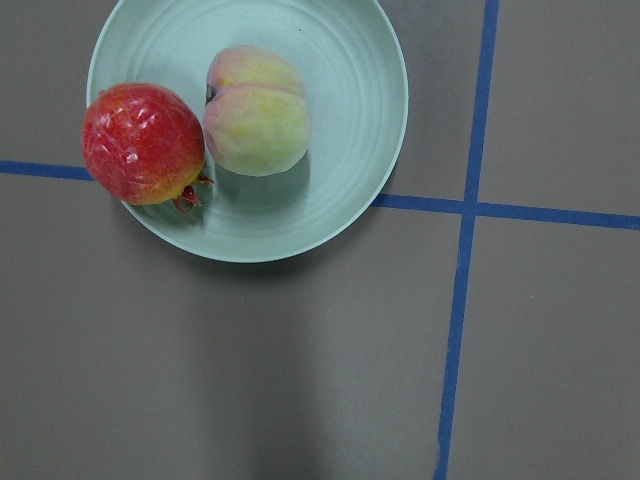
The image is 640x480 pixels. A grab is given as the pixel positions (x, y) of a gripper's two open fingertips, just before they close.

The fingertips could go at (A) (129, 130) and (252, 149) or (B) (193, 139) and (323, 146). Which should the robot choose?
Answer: B

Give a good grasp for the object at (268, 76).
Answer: [[203, 160], [311, 75]]

